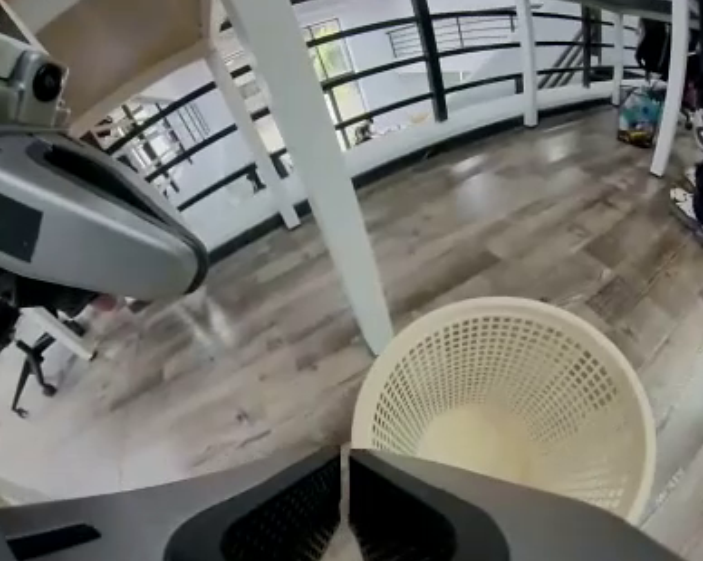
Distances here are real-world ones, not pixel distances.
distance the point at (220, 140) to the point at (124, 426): 1104 millimeters.
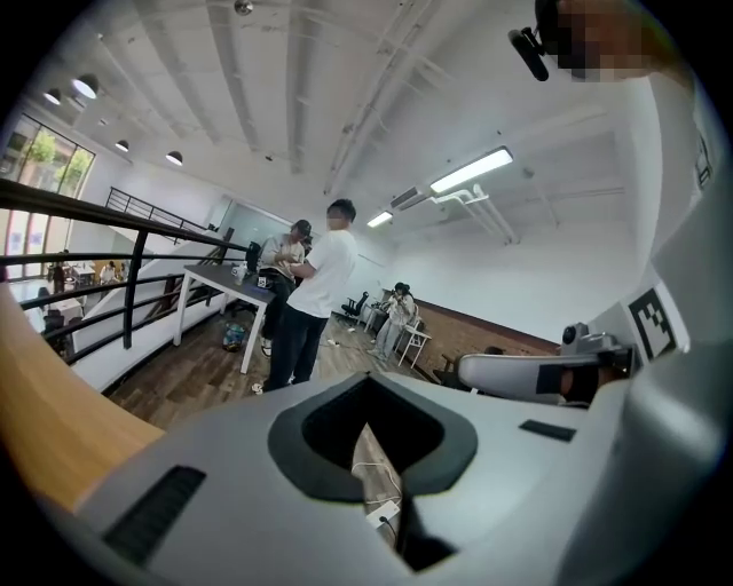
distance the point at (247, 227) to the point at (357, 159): 3698 millimeters.
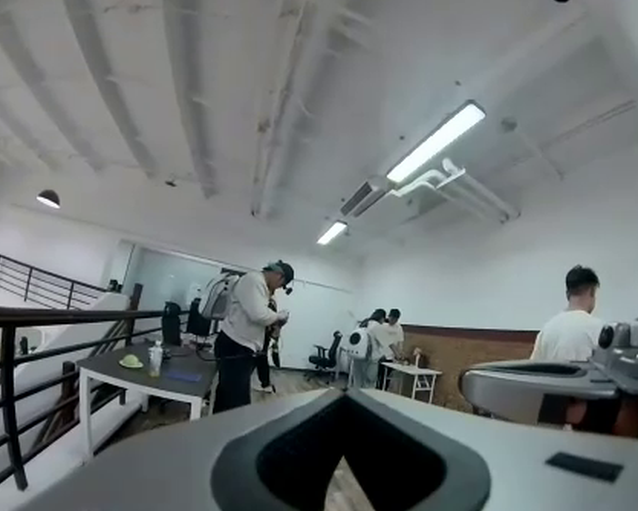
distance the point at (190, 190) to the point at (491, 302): 6176 millimeters.
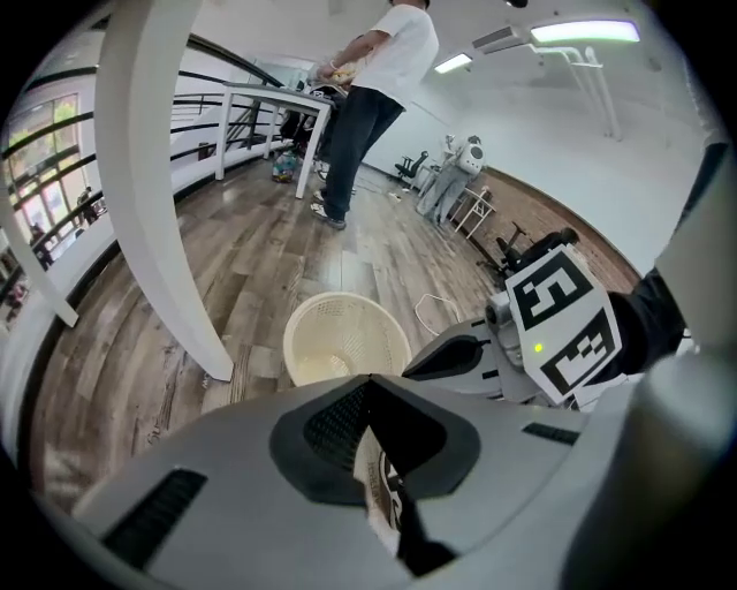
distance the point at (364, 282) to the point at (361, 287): 46 millimeters.
